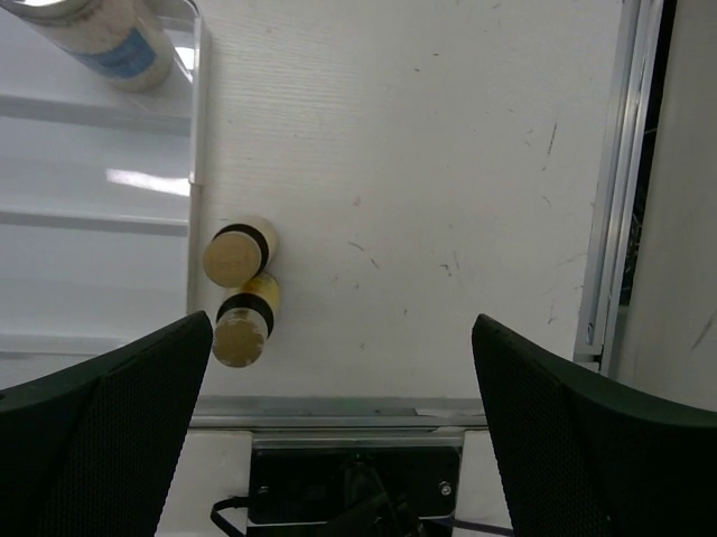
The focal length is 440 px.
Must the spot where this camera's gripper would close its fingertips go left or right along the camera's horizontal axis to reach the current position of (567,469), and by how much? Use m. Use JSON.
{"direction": "right", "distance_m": 0.046}

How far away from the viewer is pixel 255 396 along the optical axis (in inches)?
15.49

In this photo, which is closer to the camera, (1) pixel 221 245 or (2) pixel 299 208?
(1) pixel 221 245

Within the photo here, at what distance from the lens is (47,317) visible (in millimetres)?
351

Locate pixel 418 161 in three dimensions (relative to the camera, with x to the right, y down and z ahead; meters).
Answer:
(0.053, -0.100, 0.387)

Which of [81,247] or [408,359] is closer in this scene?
[81,247]

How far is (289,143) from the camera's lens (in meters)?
0.37

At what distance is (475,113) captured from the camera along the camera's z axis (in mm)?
389

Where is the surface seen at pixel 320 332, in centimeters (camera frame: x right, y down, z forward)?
(-3.4, 5.2, 39.4)

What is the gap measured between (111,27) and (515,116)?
32.0 centimetres

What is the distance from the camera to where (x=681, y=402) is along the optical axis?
0.42m

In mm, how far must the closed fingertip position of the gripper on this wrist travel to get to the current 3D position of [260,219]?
236

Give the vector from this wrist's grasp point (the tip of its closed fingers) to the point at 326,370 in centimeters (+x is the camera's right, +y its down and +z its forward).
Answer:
(-2.3, 7.1, 25.1)

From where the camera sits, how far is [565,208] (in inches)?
16.37

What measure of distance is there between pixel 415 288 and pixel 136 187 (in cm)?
25.0

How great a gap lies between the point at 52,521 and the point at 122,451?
19 millimetres

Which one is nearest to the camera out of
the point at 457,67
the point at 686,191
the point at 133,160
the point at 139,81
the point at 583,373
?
the point at 583,373

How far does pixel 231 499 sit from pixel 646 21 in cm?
59.9

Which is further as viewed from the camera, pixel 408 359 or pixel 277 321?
pixel 408 359

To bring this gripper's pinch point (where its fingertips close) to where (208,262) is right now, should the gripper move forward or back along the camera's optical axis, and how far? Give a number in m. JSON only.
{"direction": "forward", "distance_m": 0.076}

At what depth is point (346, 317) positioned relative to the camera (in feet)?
1.30

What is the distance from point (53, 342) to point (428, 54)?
15.61 inches

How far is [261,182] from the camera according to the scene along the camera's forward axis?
0.37 metres

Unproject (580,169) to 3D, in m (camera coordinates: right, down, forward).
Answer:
(0.210, -0.100, 0.413)

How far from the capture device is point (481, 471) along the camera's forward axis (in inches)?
17.27

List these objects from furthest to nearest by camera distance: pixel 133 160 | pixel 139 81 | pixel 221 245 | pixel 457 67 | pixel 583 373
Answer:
1. pixel 457 67
2. pixel 133 160
3. pixel 139 81
4. pixel 221 245
5. pixel 583 373

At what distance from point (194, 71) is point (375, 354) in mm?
274
